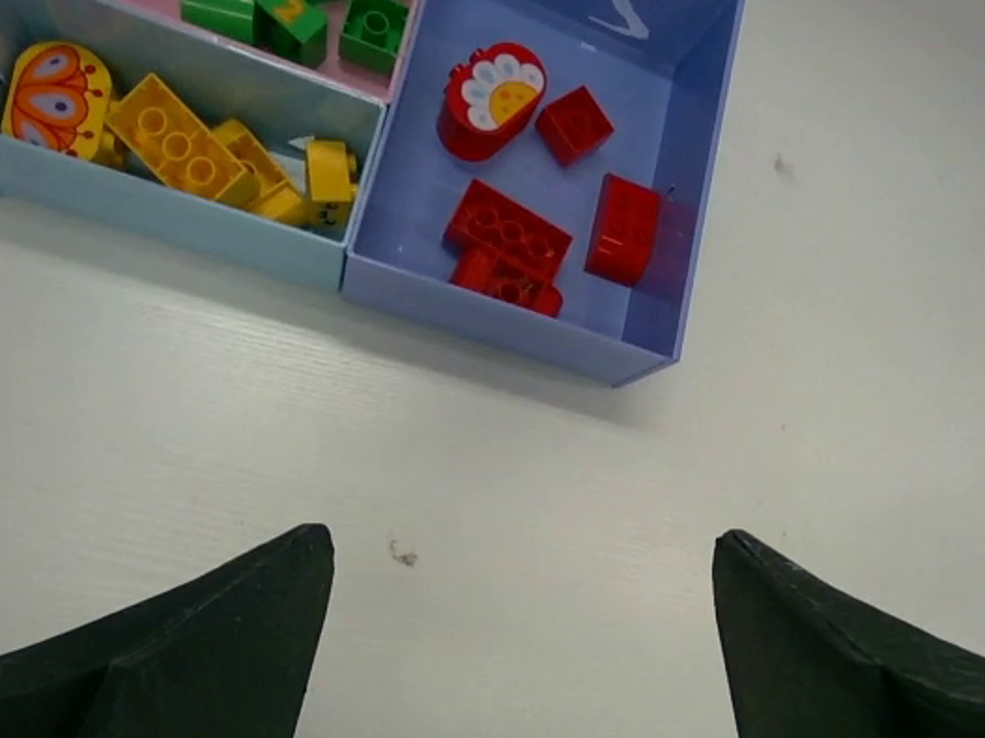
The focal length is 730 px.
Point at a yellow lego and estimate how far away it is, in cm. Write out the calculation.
Pixel: (333, 187)
Endpoints: (329, 141), (335, 225)
Size in the image = sqrt((335 - 329)^2 + (225 - 141)^2) = 84 px
Physical size ≈ 4.1 cm
Distance = focal length * physical size / size in the image = 730 * 4.1 / 84 = 35.6 cm
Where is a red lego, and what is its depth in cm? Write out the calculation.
Pixel: (574, 126)
Endpoints: (546, 144), (600, 108)
Size in the image = sqrt((600 - 546)^2 + (144 - 108)^2) = 65 px
Physical size ≈ 3.8 cm
Distance = focal length * physical size / size in the image = 730 * 3.8 / 65 = 42.7 cm
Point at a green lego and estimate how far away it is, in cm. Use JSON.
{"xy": [371, 38], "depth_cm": 38.2}
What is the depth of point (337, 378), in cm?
38.2
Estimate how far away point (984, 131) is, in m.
0.547
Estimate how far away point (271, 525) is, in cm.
36.5
